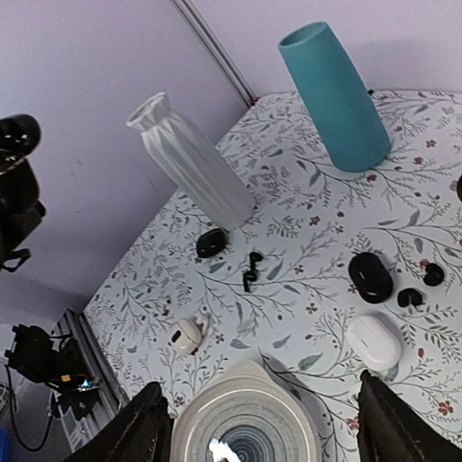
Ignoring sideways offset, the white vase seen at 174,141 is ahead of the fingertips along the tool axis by 37.1 cm.
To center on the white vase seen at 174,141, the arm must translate left.
